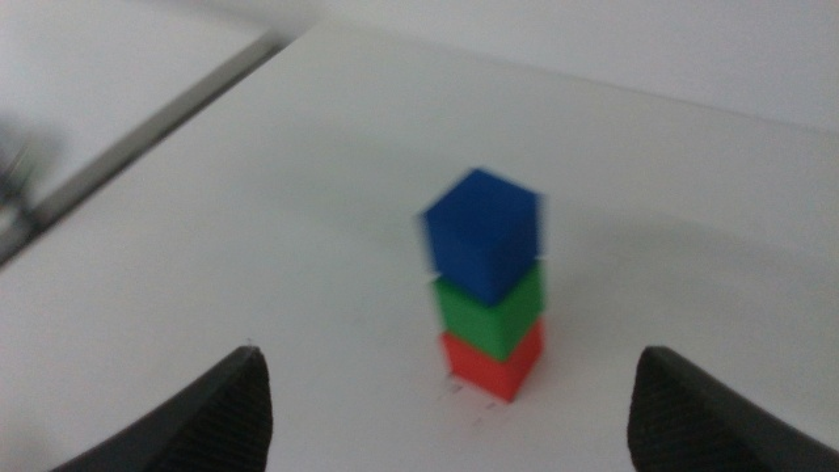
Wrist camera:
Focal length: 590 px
[request] For the blue cube near (481,224), is its width over 16 cm? Answer yes or no.
[reply] no
[request] Tell me how far into the scene the green cube near (490,327) sits, measured from the camera. Report lengths in cm.
[reply] Maybe 34.7 cm.
[request] Tell me the distance between the camera and the blue cube near (481,224). Report lengths in cm.
[reply] The depth is 31.4 cm.
